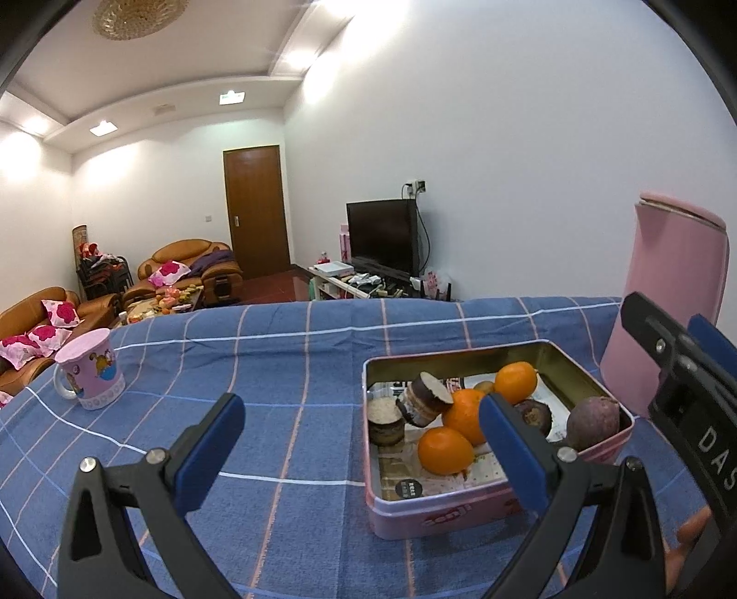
Q1. Could you check if the point at (335, 538) is closer to the camera than 8in? Reply YES or NO.
A1. YES.

Q2. The point at (319, 306) is less than 19in from camera, true? Reply YES or NO.
A2. YES.

Q3. Would you say the point at (184, 284) or the point at (559, 481) is farther from the camera? Tell me briefly.
A3. The point at (184, 284) is further away.

Q4. I want the depth gap: how far behind the point at (552, 184) is the point at (197, 162) in inches? Roughly is fine. Tell me briefly.
A4. Close to 95in.

